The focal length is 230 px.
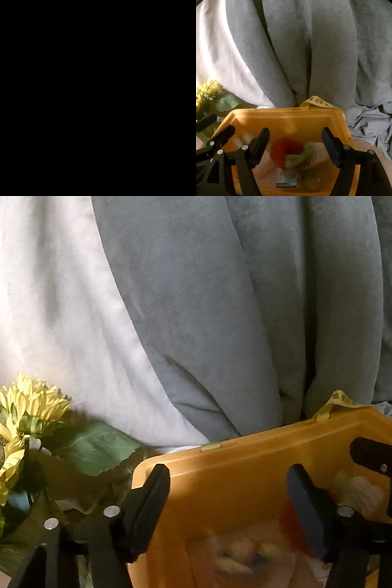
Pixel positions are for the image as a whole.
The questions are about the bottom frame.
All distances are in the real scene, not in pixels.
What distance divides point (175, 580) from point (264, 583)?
10.9cm

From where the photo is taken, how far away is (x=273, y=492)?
0.767 ft

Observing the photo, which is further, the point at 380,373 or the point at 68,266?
the point at 380,373

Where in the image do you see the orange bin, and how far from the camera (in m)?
(231, 450), 0.215 m

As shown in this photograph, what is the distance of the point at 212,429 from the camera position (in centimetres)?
34.0

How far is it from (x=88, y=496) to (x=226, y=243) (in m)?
0.378

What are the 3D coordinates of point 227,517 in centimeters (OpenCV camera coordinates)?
(3.4, 15.0, 23.8)

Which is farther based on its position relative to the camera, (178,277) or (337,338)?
(337,338)

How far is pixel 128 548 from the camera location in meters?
0.062

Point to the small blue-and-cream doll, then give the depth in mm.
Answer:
(246, 559), 201 mm

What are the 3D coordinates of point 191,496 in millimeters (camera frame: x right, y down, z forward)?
(-7, 109, 219)

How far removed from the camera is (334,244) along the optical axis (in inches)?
6.83

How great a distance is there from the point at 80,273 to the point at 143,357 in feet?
0.506

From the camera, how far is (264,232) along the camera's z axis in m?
0.178

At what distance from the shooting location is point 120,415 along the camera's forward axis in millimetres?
278

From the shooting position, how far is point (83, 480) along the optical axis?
11.36 inches

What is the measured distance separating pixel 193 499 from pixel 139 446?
0.294 ft

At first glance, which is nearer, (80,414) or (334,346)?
(334,346)

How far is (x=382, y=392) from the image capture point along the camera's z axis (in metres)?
0.316
